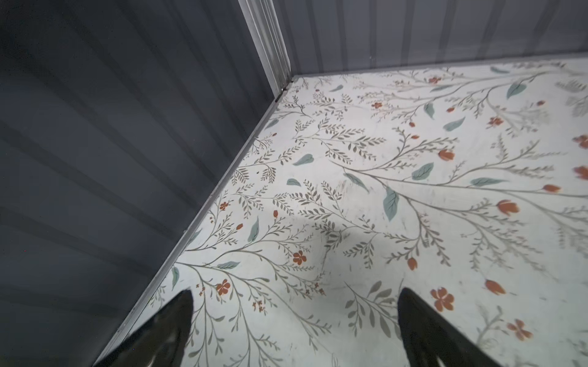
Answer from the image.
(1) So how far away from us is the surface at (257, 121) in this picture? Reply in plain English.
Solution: The surface at (257, 121) has a depth from the camera of 0.464m.
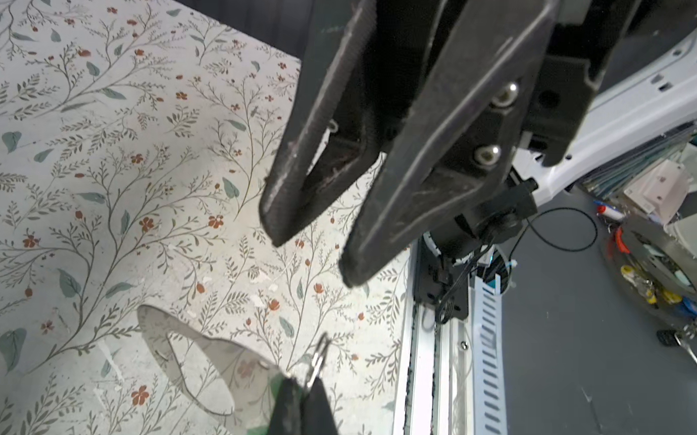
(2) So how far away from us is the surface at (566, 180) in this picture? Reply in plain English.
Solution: The surface at (566, 180) has a depth from the camera of 0.374m.
